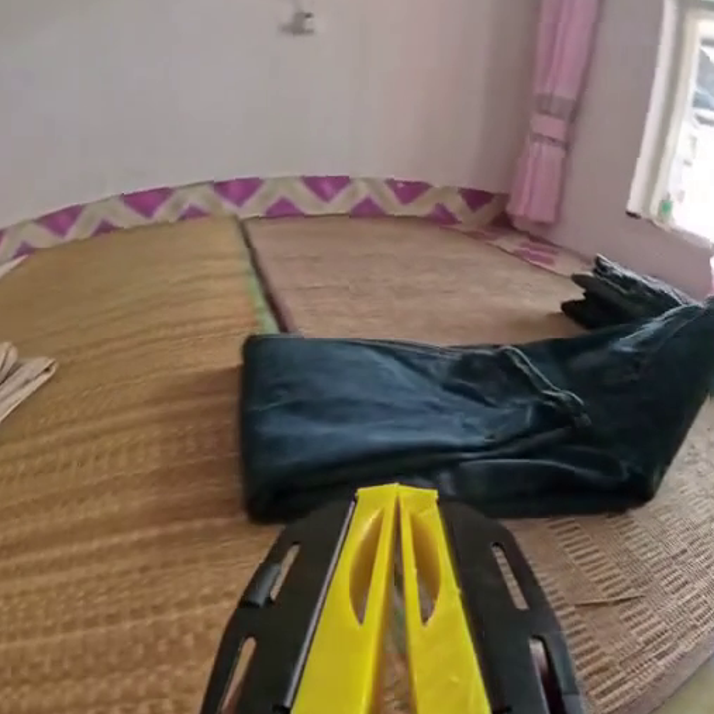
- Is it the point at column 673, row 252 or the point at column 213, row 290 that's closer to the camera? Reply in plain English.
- Between the point at column 673, row 252 and the point at column 213, row 290, the lens is nearest to the point at column 213, row 290.
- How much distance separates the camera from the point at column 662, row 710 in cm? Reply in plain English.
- The camera is separated from the point at column 662, row 710 by 13.8cm.
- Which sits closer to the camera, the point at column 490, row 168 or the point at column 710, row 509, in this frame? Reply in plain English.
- In this photo, of the point at column 490, row 168 and the point at column 710, row 509, the one closer to the camera is the point at column 710, row 509.
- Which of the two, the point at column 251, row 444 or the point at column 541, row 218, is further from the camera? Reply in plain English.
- Comparing how far the point at column 251, row 444 and the point at column 541, row 218 are from the camera, the farther is the point at column 541, row 218.
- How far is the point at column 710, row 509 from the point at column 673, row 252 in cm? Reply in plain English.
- The direct distance between the point at column 710, row 509 and the point at column 673, row 252 works out to 172.4cm.
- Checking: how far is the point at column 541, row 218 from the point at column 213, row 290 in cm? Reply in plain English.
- The direct distance between the point at column 541, row 218 and the point at column 213, row 290 works out to 203.0cm.
